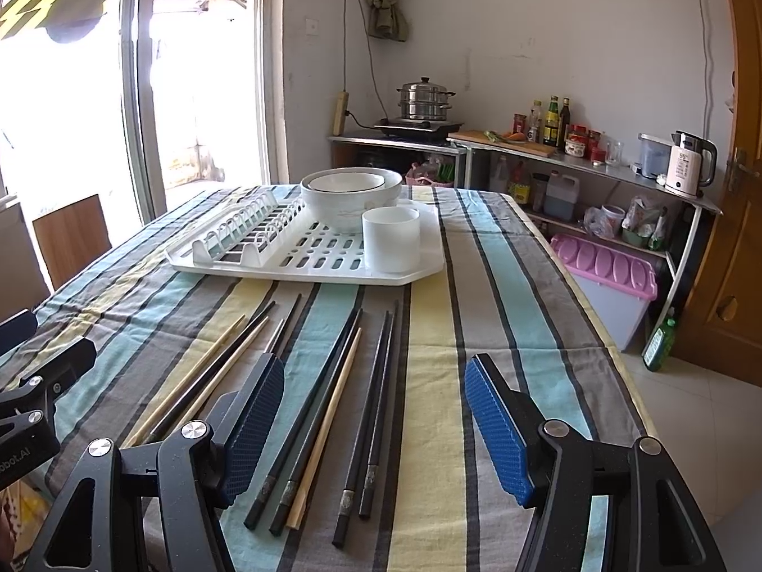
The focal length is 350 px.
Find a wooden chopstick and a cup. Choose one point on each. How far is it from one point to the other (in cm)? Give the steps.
Wooden chopstick: at (327, 418), depth: about 23.3 cm
Cup: at (390, 238), depth: about 38.1 cm
Offset across the image: about 15.2 cm
Depth offset = 38.1 - 23.3 = 14.8 cm
Straight-line distance = sqrt(offset across the image^2 + depth offset^2) = sqrt(15.2^2 + 14.8^2) = 21.2 cm
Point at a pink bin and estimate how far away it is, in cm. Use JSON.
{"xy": [607, 272], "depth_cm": 117.7}
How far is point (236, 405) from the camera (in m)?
0.087
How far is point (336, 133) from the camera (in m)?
1.689
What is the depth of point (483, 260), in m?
0.455
